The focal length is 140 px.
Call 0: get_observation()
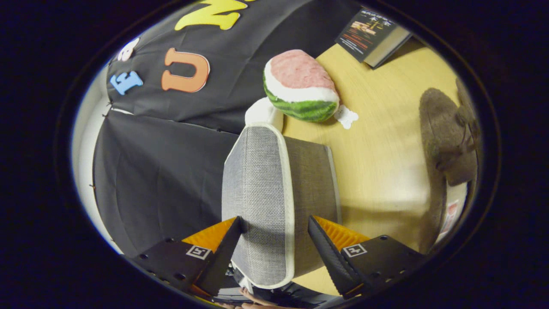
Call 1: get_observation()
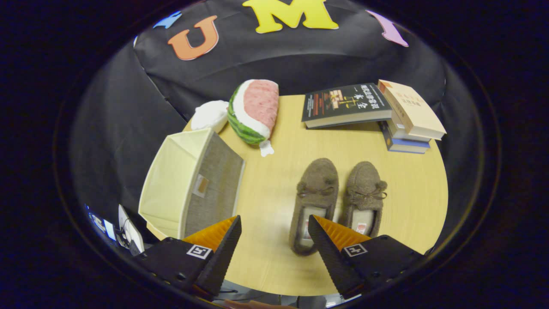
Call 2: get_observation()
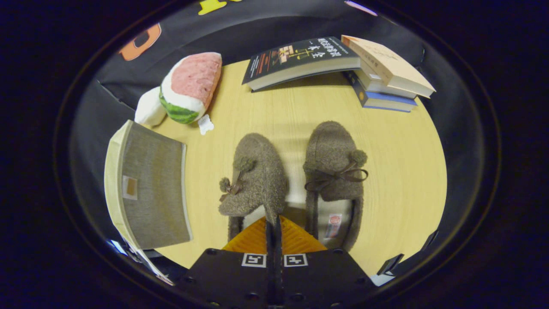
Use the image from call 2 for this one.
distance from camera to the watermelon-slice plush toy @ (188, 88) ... 8.7 inches
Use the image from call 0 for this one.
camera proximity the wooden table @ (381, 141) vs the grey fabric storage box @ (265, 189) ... the grey fabric storage box
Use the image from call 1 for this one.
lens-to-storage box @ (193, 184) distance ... 8.0 inches
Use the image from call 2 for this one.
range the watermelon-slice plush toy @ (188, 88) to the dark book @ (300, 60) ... 9.9 inches
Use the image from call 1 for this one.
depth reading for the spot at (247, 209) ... 12.3 inches
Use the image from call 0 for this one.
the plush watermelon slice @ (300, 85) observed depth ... 8.8 inches
